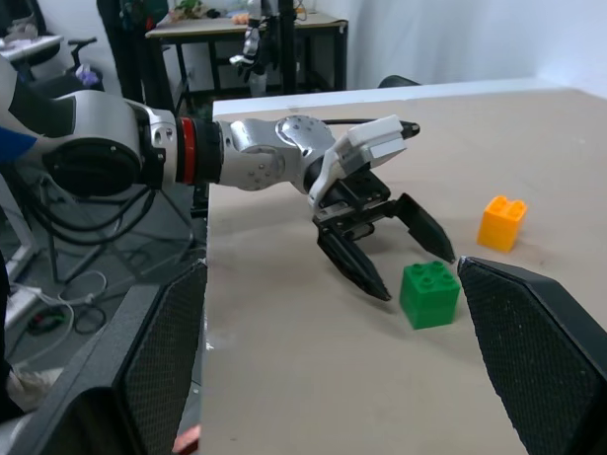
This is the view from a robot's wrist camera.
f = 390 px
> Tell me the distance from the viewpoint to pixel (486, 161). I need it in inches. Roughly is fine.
About 21 inches.
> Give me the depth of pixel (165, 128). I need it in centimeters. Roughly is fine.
About 33 centimeters.
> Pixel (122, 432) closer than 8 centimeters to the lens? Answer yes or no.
Yes.
